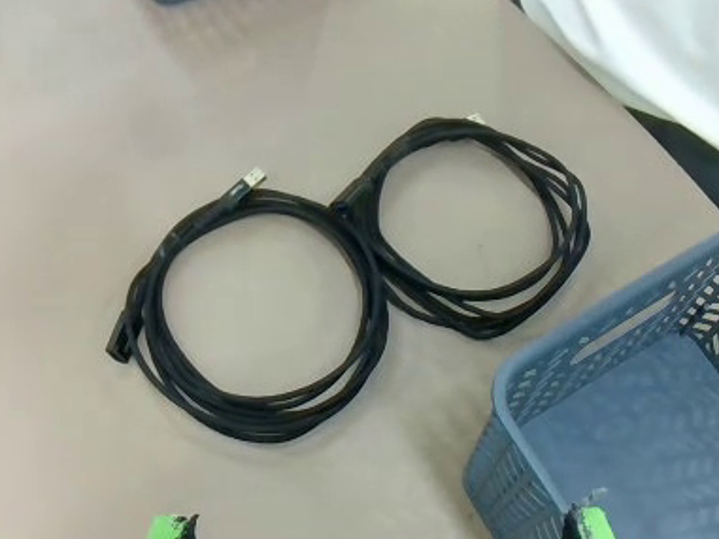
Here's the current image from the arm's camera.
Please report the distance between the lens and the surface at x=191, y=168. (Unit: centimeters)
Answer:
around 49.3 cm
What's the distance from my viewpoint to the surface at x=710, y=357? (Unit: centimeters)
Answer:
around 43.3 cm
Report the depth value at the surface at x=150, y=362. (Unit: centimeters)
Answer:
around 41.4 cm
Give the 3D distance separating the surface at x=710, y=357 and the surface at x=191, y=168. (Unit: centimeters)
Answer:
around 39.8 cm
